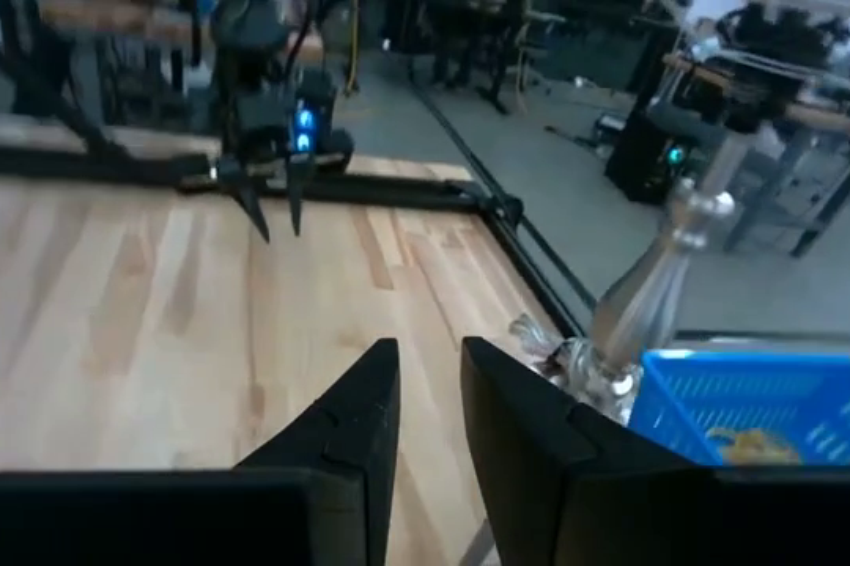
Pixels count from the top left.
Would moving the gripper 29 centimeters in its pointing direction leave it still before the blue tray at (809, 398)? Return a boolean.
False
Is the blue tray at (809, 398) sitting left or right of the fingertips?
Right
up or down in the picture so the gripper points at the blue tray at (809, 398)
Down
